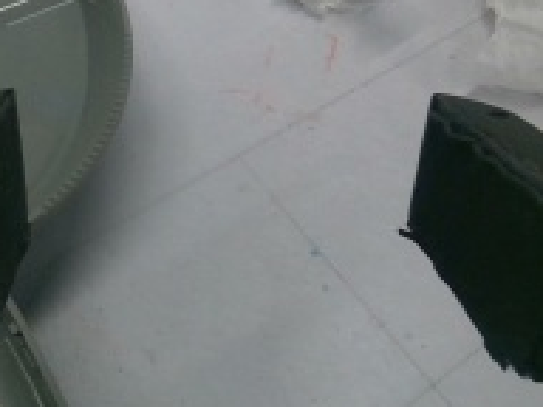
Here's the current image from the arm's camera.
closest between pixel column 236, row 264 and pixel column 510, row 337: pixel column 510, row 337
depth reading for pixel column 94, row 371: 0.169 metres
estimated depth of pixel column 352, row 289: 0.192 metres
pixel column 80, row 221 camera range: 0.192 metres
